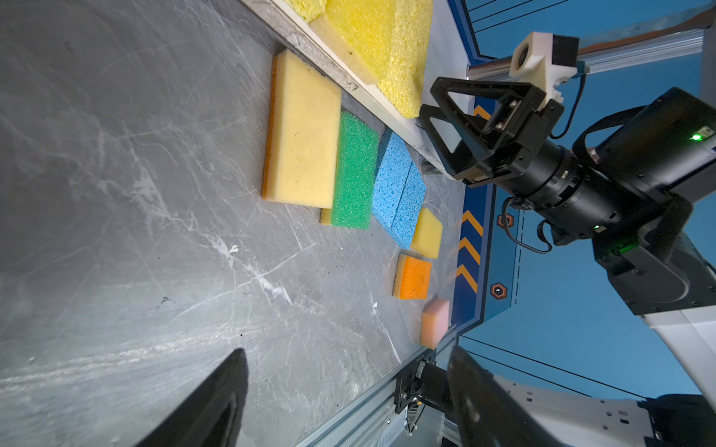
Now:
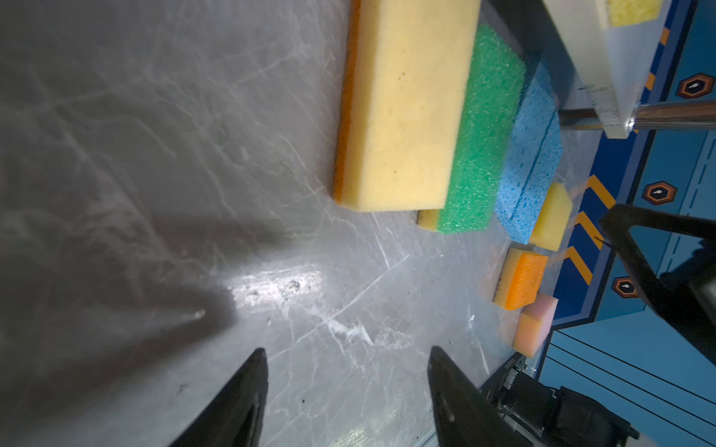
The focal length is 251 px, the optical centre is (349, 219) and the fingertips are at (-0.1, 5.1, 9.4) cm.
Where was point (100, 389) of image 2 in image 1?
[121, 287]
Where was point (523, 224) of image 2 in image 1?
[402, 233]
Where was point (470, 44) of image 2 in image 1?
[337, 121]
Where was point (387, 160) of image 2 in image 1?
[291, 175]
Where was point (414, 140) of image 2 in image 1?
[307, 166]
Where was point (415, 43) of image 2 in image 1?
[303, 119]
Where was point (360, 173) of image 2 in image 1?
[275, 179]
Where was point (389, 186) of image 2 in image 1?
[293, 189]
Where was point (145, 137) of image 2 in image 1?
[164, 153]
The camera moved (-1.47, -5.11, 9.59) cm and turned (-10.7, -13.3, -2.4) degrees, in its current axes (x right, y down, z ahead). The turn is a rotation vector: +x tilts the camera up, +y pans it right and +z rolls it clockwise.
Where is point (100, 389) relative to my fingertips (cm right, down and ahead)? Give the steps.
In image 1: (121, 287)
Lens distortion: small
Corrected for the turn = (121, 287) rotated by (10.7, 13.3, 2.4) degrees = (213, 225)
Disparity in y = 225 − 389 = -164 px
Pixels from centre = 225 − 219 = 6 px
Depth = (focal length × move down − pixels from centre × move ahead) / disparity = (251 × (-5.11) − 6 × 9.59) / (-164) = (-1282.61 − 57.54) / (-164) = -1340.15 / (-164) = 8.2 cm
Right of the camera ≈ -8.1 cm
Down from the camera ≈ 5.2 cm
Offset = (right, down, depth) − fingertips = (-8.1, 5.2, 8.2) − (-0.1, 5.1, 9.4) = (-8.0, 0.1, -1.2) cm
Is that point where the fingertips would close? no
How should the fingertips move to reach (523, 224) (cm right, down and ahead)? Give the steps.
In image 1: (402, 233)
Lens distortion: small
Corrected for the turn = (402, 233) rotated by (10.7, 13.3, 2.4) degrees = (468, 189)
Disparity in x = 468 − 523 = -55 px
Pixels from centre = 468 − 349 = 119 px
Depth = (focal length × move right − pixels from centre × move ahead) / disparity = (251 × (-1.47) − 119 × 9.59) / (-55) = (-368.97 − 1141.21) / (-55) = -1510.18 / (-55) = 27.5 cm
Right of the camera = (x − centre x) × depth / focal length = (523 − 349) × 27.5 / 251 = 19.1 cm
Down from the camera = (y − centre y) × depth / focal length = (224 − 219) × 27.5 / 251 = 0.5 cm
Offset = (right, down, depth) − fingertips = (19.1, 0.5, 27.5) − (-0.1, 5.1, 9.4) = (19.2, -4.6, 18.1) cm
Is that point where the fingertips would close? no
